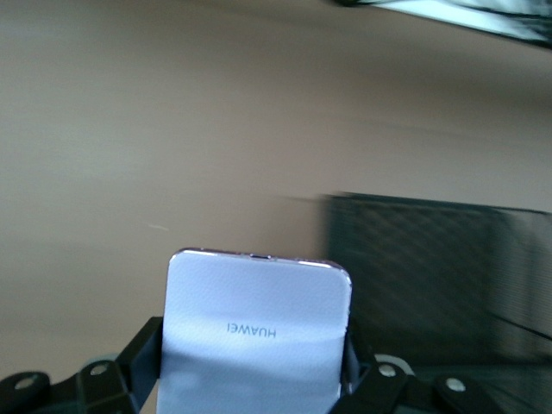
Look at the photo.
When you look at this photo, can you tell me which of the two, the basket at (423, 276) or the phone at (259, 302), is positioned farther away from the camera that took it? Reply in plain English. Answer: The more distant is the basket.
What's the distance from my viewpoint to the surface at (90, 90)? Reply in plain English. Answer: About 35.4cm from the camera.
So how far away from us is the surface at (309, 178) in this picture? Reply in plain English. Answer: 39.1cm.
From this vantage point, how far off is the surface at (212, 241)? Reply in plain English. Answer: 37.3cm or so.
What's the distance to the surface at (442, 153) from the camera position? Reply in plain English. Answer: 41.9cm, roughly.
the camera and the surface at (399, 153) less than 20cm apart? (yes/no) Answer: no
What's the camera's distance to the surface at (374, 335)? Reply in plain English. Answer: Approximately 40.2cm.
